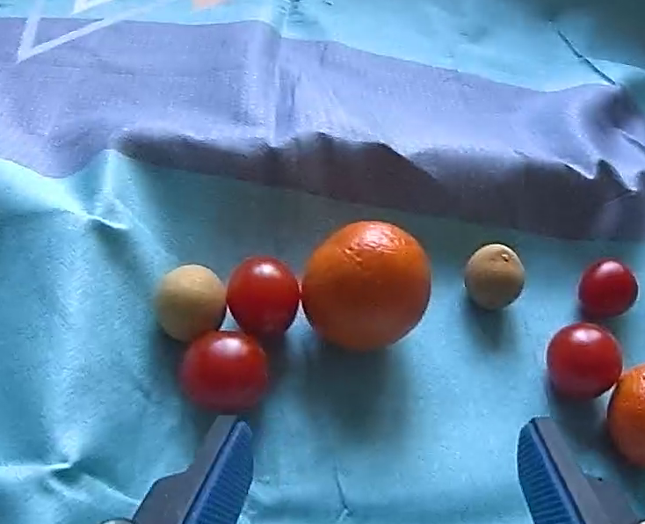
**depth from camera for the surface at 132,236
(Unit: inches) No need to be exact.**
7 inches.

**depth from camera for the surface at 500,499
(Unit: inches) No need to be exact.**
7 inches.

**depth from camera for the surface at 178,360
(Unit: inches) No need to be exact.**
7 inches.

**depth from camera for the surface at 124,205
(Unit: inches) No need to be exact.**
7 inches.

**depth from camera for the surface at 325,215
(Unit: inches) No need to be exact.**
9 inches.

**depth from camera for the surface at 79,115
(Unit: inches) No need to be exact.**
10 inches.

